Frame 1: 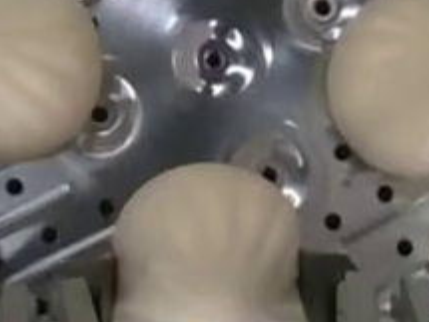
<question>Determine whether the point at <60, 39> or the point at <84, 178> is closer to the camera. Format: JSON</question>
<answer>{"estimate": "point at <60, 39>"}</answer>
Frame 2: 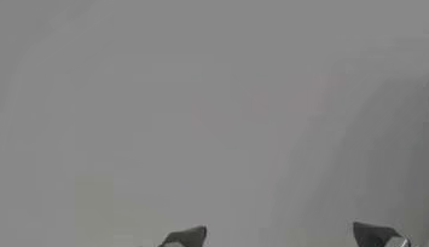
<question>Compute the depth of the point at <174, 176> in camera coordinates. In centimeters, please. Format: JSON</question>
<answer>{"estimate_cm": 58.5}</answer>
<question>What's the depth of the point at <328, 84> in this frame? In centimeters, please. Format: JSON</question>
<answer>{"estimate_cm": 61.6}</answer>
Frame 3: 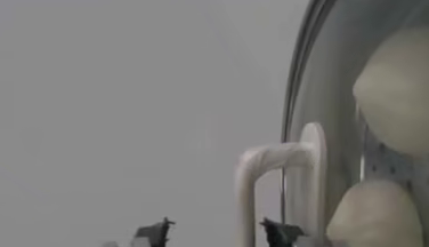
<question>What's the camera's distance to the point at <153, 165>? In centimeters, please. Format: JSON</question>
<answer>{"estimate_cm": 52.8}</answer>
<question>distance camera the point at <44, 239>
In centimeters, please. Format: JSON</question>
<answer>{"estimate_cm": 48.7}</answer>
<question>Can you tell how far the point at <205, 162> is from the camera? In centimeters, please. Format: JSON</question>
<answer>{"estimate_cm": 53.7}</answer>
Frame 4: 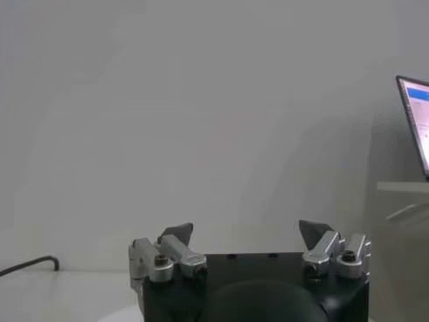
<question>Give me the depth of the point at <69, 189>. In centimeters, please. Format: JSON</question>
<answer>{"estimate_cm": 55.1}</answer>
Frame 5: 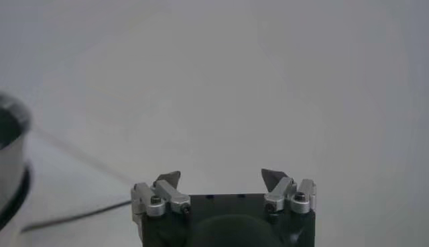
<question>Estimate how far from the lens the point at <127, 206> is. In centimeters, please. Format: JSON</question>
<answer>{"estimate_cm": 49.3}</answer>
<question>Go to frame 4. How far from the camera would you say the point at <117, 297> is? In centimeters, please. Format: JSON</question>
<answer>{"estimate_cm": 44.6}</answer>
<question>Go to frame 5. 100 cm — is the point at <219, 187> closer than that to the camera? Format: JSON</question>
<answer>{"estimate": true}</answer>
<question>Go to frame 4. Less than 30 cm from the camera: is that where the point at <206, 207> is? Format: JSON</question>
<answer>{"estimate": false}</answer>
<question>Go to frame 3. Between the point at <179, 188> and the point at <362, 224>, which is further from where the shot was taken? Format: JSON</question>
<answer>{"estimate": "point at <179, 188>"}</answer>
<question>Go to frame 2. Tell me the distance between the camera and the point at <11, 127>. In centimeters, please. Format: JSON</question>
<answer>{"estimate_cm": 57.0}</answer>
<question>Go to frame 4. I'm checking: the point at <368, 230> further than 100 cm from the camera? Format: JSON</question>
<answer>{"estimate": false}</answer>
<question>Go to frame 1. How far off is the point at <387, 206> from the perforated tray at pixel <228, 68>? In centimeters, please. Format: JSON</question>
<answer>{"estimate_cm": 8.6}</answer>
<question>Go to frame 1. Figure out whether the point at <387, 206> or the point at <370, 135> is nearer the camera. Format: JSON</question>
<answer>{"estimate": "point at <370, 135>"}</answer>
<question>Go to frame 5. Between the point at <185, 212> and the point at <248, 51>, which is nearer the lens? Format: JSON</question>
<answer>{"estimate": "point at <185, 212>"}</answer>
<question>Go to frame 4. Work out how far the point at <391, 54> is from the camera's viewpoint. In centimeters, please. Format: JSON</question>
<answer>{"estimate_cm": 67.3}</answer>
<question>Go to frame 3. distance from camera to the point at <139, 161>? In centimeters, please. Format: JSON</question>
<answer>{"estimate_cm": 52.6}</answer>
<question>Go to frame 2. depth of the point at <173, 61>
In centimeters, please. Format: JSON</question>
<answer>{"estimate_cm": 59.4}</answer>
